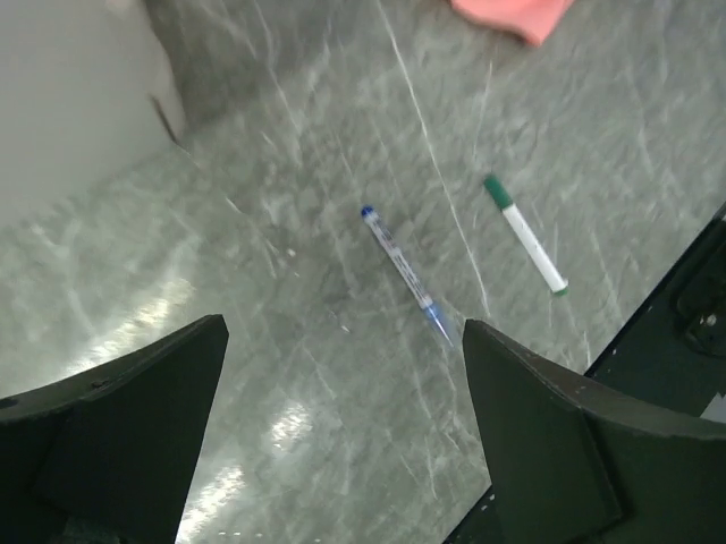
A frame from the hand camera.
The distance between the lens and the spot at (x=378, y=194) is 35.8 cm.
The spot at (x=174, y=254) and the spot at (x=404, y=339) sit about 18.6 cm from each other.
The distance from the camera to the spot at (x=98, y=413) is 7.7 cm.
The depth of the spot at (x=174, y=254) is 31.7 cm.
